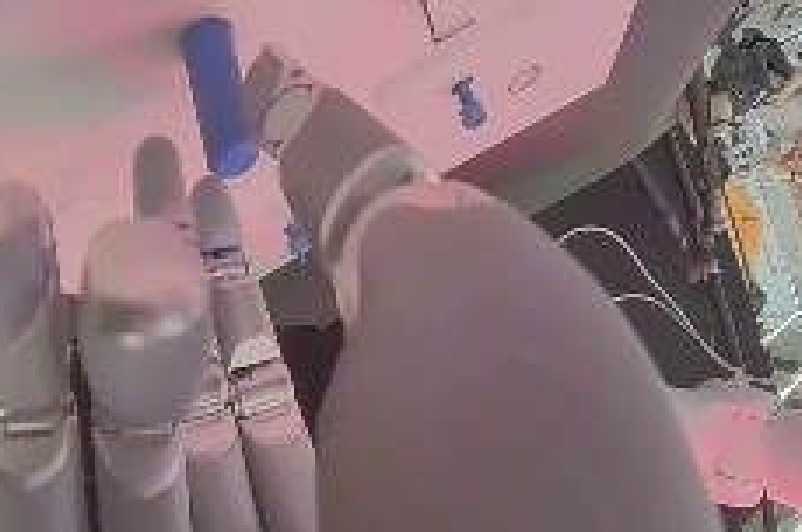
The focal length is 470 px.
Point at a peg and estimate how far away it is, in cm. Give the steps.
Position in the image: (218, 92)
Endpoints: (201, 18), (237, 175)
Size in pixels = sqrt((237 - 201)^2 + (175 - 18)^2) = 161 px
True size ≈ 4.6 cm
Depth = focal length * true size / size in pixels = 470 * 4.6 / 161 = 13.4 cm
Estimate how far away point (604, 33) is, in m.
0.26
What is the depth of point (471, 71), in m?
0.24
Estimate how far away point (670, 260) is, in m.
0.68
